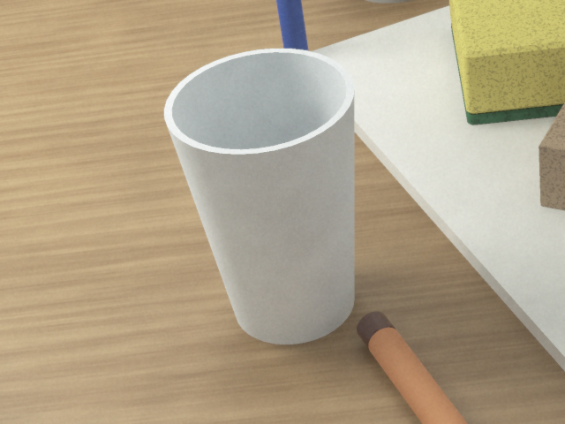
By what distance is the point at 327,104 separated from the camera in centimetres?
56.2

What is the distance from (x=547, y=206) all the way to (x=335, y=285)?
0.364 feet

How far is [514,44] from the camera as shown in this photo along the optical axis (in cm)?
65.0

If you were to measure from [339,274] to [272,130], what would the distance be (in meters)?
0.067

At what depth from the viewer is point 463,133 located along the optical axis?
67.0 centimetres

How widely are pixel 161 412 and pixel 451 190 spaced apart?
173 millimetres

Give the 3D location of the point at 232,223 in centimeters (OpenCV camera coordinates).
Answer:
(-1.9, 0.5, 53.7)

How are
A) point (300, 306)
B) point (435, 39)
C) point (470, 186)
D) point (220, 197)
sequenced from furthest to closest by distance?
point (435, 39) > point (470, 186) > point (300, 306) > point (220, 197)

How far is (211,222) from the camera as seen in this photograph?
54.6cm

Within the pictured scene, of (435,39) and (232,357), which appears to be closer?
(232,357)

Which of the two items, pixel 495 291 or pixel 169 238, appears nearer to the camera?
pixel 495 291

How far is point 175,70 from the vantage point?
77.0 centimetres

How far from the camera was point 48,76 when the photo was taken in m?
0.784

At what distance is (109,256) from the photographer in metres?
0.644

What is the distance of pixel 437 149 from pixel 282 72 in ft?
0.404

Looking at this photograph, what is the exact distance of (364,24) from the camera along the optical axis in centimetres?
78.2

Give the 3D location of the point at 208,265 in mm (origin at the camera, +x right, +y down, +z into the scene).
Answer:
(-33, 24, 628)
